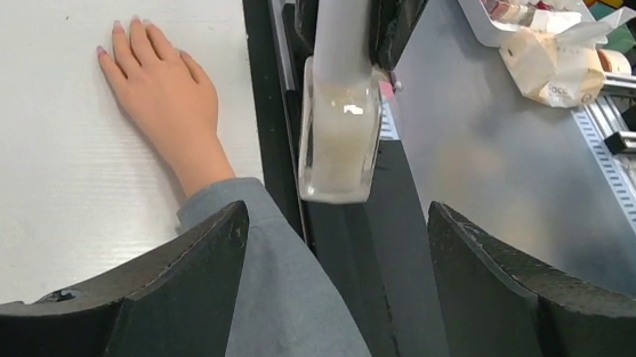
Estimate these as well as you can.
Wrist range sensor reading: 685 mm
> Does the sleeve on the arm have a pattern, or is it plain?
The sleeve is plain, with no pattern on it.
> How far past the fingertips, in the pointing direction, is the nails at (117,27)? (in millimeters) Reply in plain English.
Along the tool axis, the nails at (117,27) sits beyond the tool tip by 303 mm.
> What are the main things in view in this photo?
A hand and sleeved arm, a small bottle, gripper jaws, a white tray, crumpled paper
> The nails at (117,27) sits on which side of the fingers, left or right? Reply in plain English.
From the hand's current position, the nails at (117,27) is to the left.
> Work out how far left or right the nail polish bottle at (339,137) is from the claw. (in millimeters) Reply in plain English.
Relative to the jaws, the side-to-side position of the nail polish bottle at (339,137) is 1 mm right.
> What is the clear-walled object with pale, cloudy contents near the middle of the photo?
It is a small glass-like bottle, which looks like a nail polish bottle.
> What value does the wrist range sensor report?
685 mm
